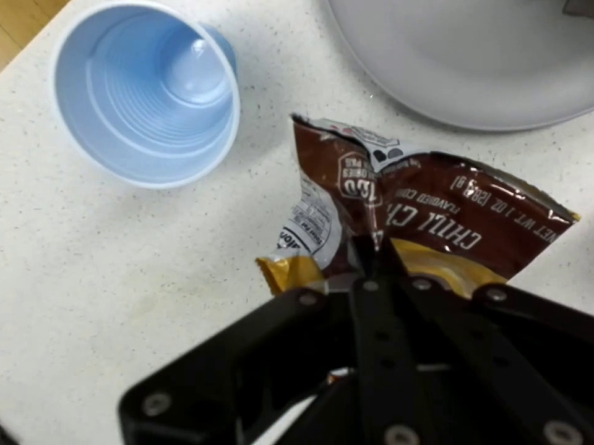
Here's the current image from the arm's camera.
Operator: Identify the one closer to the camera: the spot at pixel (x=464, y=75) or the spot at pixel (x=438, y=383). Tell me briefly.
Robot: The spot at pixel (x=438, y=383) is closer to the camera.
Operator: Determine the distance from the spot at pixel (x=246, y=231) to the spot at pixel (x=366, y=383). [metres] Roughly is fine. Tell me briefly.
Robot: Close to 0.31 m.
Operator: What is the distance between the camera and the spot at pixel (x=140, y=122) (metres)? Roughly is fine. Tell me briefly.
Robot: Around 0.28 m.
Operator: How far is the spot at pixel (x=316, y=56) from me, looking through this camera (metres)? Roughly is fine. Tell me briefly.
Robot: The spot at pixel (x=316, y=56) sits about 0.32 m away.
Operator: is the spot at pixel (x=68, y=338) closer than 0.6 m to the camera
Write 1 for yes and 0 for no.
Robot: 1
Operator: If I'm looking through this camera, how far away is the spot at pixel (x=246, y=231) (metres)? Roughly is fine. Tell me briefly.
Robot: Estimated at 0.38 m.
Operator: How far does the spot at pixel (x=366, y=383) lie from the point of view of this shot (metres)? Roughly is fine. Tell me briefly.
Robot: Looks like 0.08 m.
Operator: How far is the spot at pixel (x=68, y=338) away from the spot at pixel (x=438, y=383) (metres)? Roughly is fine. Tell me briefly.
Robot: My estimate is 0.45 m.
